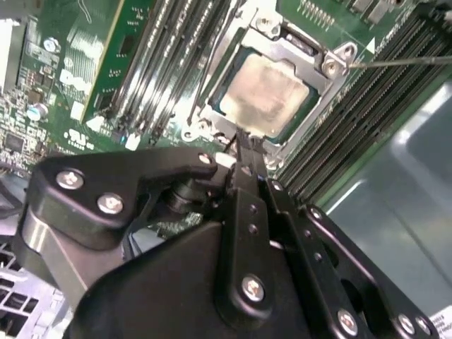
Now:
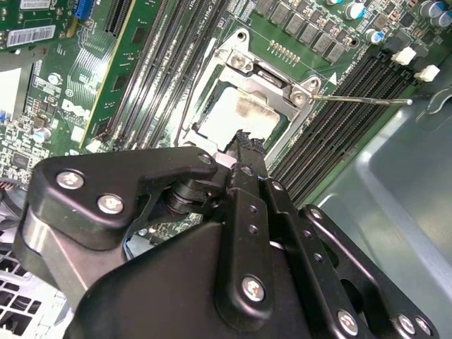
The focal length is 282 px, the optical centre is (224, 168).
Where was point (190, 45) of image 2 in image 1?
[208, 4]
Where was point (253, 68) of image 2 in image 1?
[280, 32]
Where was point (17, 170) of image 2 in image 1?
[10, 153]
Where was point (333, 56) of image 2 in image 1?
[375, 17]
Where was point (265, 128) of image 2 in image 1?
[292, 103]
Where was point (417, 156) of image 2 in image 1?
out of view
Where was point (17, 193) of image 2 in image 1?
[11, 180]
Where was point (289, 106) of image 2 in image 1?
[320, 77]
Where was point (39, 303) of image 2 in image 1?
[36, 301]
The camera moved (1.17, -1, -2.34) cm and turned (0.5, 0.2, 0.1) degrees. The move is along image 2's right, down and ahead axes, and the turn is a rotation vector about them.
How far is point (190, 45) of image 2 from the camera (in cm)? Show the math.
Same point in image 1: (208, 4)
Lens distortion: small
Without the rotation = (208, 4) rotated by (-0.5, -0.2, -0.1) degrees = (207, 7)
Shift in y = 7 − 45 = -38 px
Pixels from centre = 7 − 168 = -161 px
Depth = (focal length × move down − pixels from centre × move ahead) ÷ shift = (282 × (-1) − (-161) × (-2.34)) ÷ (-38) = (-282 − 376.74) ÷ (-38) = -658.74 ÷ (-38) = 17.3 cm
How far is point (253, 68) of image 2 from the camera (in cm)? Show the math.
Same point in image 1: (280, 32)
Lens distortion: small
Without the rotation = (280, 32) rotated by (-0.5, -0.2, -0.1) degrees = (279, 35)
Shift in y = 35 − 68 = -33 px
Pixels from centre = 35 − 168 = -133 px
Depth = (focal length × move down − pixels from centre × move ahead) ÷ shift = (282 × (-1) − (-133) × (-2.34)) ÷ (-33) = (-282 − 311.22) ÷ (-33) = -593.22 ÷ (-33) = 18.0 cm
